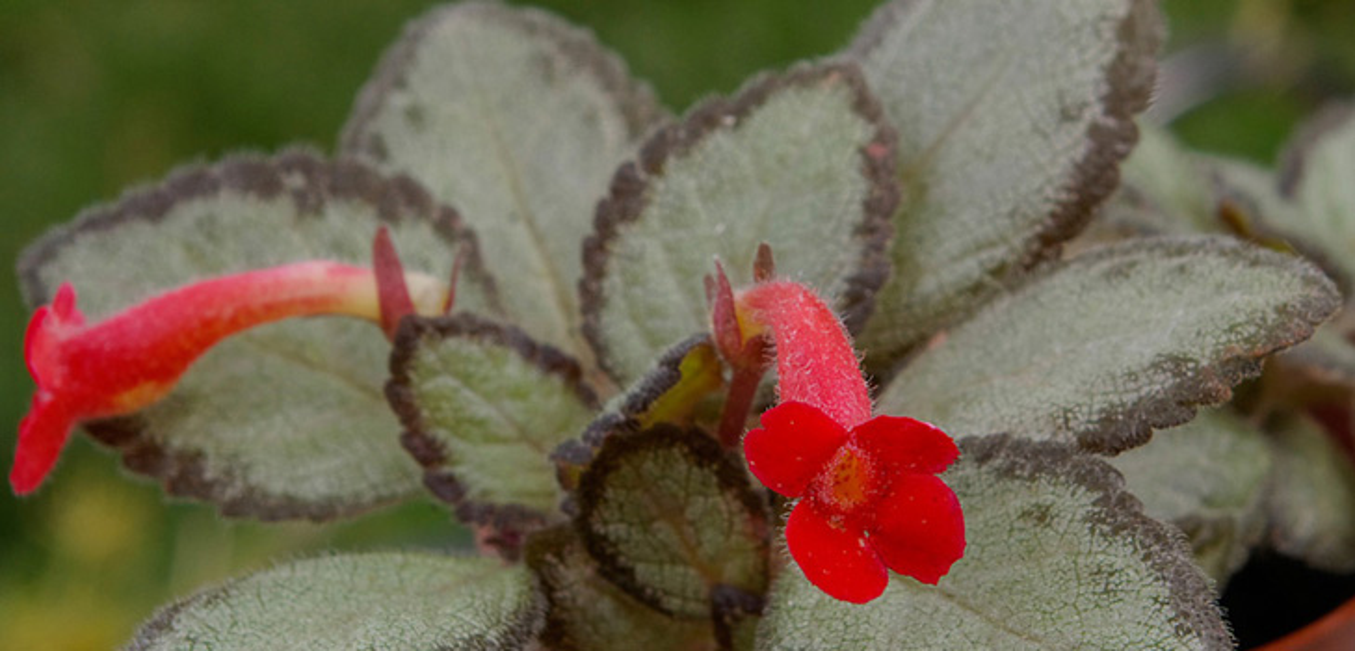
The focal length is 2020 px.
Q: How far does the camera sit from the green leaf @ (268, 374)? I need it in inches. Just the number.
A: 6
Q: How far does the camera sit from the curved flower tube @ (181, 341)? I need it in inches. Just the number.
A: 6
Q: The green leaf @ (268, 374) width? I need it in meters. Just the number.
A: 0.03
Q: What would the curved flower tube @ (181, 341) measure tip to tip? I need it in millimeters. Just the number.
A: 32
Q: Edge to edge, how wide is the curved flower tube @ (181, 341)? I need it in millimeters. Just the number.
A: 6
